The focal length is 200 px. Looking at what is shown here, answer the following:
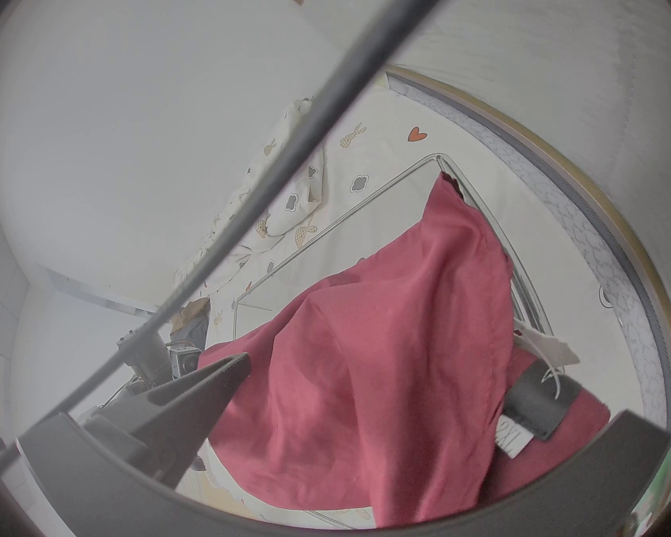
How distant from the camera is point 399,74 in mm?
368

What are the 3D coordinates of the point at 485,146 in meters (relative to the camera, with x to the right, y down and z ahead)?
(0.212, -0.169, 0.217)

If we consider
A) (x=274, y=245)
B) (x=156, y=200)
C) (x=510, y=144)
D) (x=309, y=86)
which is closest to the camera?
(x=510, y=144)

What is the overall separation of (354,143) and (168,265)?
1743 millimetres

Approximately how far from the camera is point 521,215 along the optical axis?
17.5cm

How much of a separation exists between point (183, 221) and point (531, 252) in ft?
5.153

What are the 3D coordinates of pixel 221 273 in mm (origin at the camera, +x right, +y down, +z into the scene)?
(-495, 28, 833)

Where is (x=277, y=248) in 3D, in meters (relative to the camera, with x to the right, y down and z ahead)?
(-0.162, -0.056, 0.563)

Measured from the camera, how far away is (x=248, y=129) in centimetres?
81.0

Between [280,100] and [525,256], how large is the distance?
3.415ft

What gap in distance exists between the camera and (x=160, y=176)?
851 millimetres

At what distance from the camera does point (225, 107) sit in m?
0.700

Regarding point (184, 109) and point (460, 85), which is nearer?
point (460, 85)

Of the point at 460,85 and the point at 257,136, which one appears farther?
the point at 257,136

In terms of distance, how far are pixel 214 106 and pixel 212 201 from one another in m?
0.548

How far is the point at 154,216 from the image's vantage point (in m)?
1.030

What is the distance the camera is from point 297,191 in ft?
1.465

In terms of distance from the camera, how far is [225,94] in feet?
2.149

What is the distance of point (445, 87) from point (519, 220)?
26.4cm

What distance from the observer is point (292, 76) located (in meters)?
0.663

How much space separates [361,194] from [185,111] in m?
0.966

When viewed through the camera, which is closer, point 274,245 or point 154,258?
point 274,245

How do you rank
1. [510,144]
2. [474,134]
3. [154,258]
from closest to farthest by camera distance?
[510,144] → [474,134] → [154,258]
